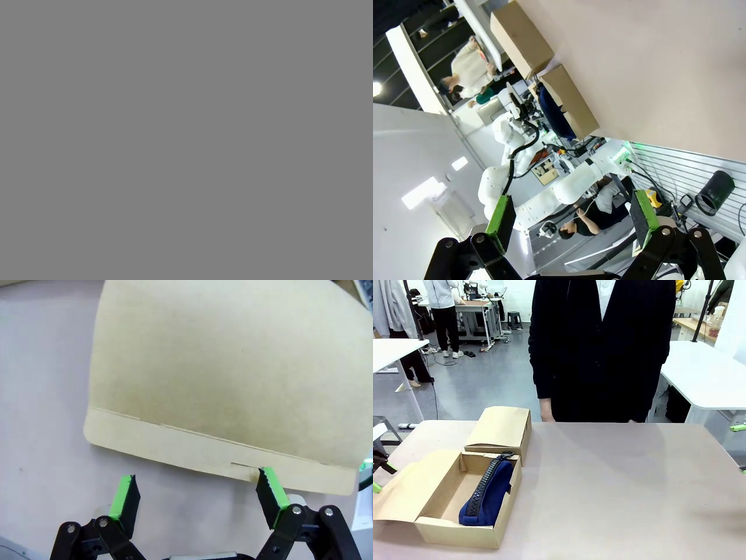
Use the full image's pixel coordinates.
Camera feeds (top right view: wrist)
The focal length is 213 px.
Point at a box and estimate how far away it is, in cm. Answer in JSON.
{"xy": [571, 102], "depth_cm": 65.4}
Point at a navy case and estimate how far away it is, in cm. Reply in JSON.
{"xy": [551, 111], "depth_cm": 68.4}
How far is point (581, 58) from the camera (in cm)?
50.1
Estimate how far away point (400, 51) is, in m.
4.70
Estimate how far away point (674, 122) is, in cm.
34.1
